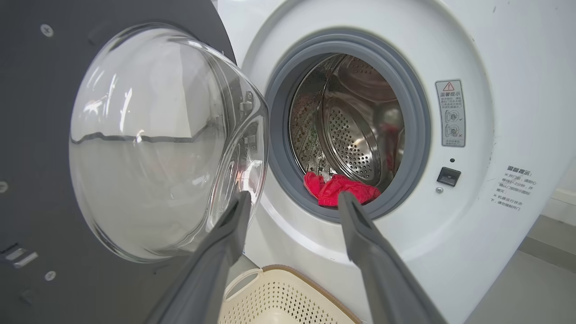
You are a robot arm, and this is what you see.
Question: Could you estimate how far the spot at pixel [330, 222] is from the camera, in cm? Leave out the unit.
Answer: 46.8

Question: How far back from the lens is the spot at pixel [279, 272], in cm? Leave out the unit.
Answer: 56.3

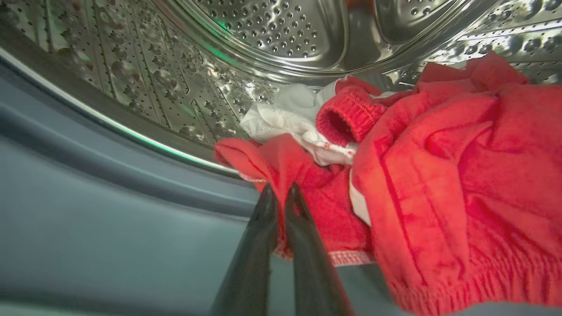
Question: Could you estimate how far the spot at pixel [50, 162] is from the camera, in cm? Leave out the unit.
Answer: 10.3

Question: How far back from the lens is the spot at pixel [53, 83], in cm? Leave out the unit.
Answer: 12.0

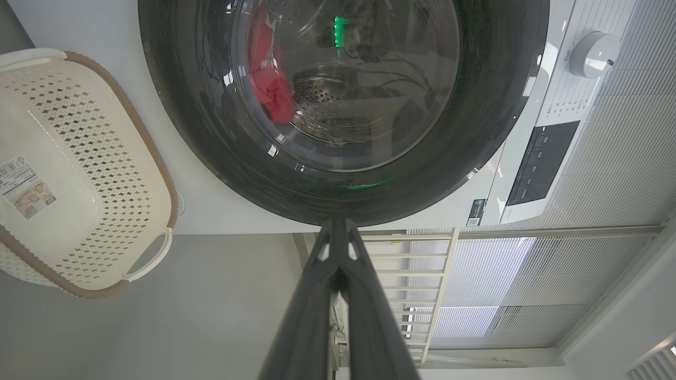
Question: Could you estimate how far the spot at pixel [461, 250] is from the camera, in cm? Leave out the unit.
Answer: 194.0

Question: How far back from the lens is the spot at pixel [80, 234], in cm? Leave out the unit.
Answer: 43.2

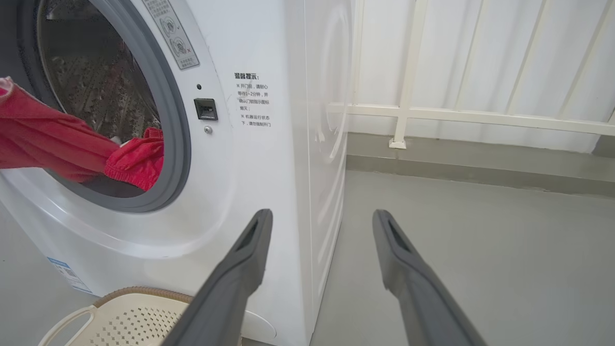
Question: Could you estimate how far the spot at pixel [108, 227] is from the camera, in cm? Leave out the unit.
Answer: 44.4

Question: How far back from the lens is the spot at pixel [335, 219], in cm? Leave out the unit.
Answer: 63.8

